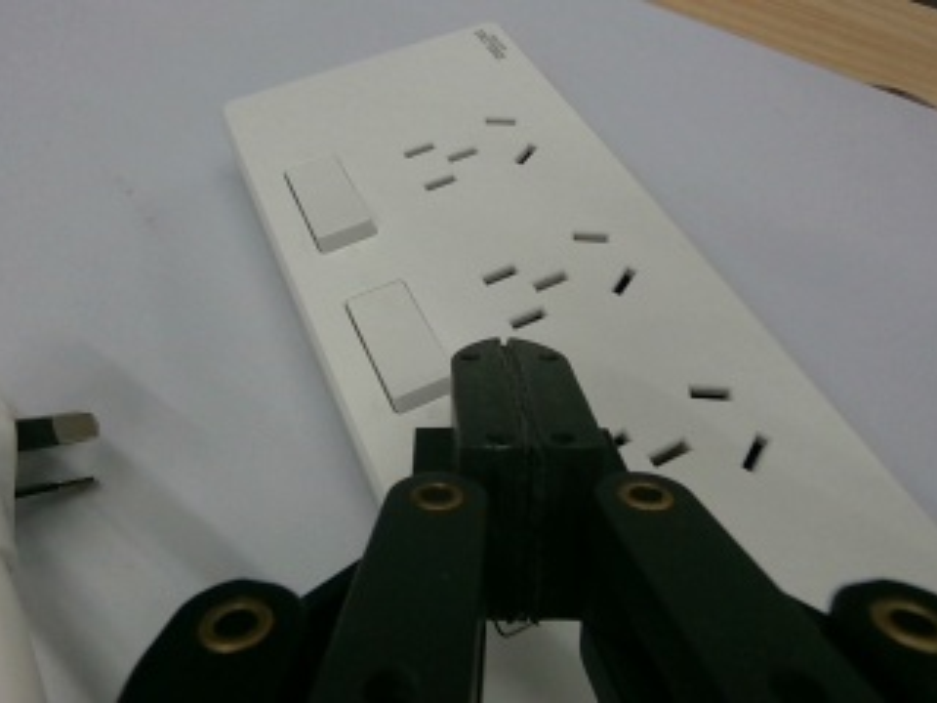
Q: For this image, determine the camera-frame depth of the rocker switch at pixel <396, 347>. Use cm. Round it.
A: 13 cm
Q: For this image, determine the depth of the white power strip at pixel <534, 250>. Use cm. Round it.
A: 14 cm
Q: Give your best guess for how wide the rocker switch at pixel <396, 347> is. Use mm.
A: 14 mm
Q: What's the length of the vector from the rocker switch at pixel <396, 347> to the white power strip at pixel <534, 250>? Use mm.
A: 38 mm
